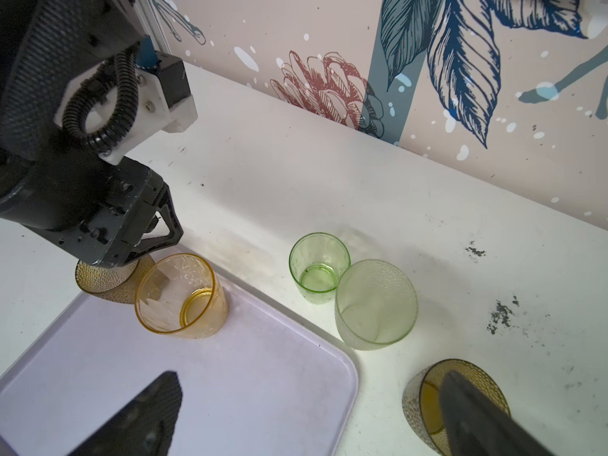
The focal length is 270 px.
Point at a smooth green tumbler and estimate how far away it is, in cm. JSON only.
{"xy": [320, 260], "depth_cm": 39.0}
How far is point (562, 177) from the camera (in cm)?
41.9
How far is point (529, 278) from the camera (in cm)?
38.4
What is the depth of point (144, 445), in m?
0.077
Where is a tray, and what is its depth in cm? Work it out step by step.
Location: (268, 382)
Edges: (5, 373), (357, 373)
Size in pixels = 357 - 5 = 352 px
Physical size ~ 42.9 cm
Depth = focal length * physical size / size in pixels = 270 * 42.9 / 352 = 32.9 cm
